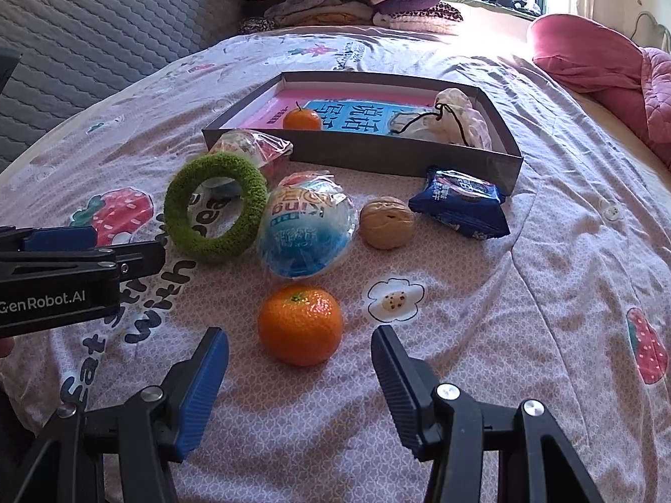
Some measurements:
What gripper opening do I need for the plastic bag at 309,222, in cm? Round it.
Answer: Around 5 cm across.
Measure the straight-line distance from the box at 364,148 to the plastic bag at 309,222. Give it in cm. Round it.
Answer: 13 cm
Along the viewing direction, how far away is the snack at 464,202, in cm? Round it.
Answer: 17 cm, roughly.
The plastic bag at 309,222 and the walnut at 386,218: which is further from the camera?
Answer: the walnut
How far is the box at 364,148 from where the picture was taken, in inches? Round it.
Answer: I'd say 10 in.
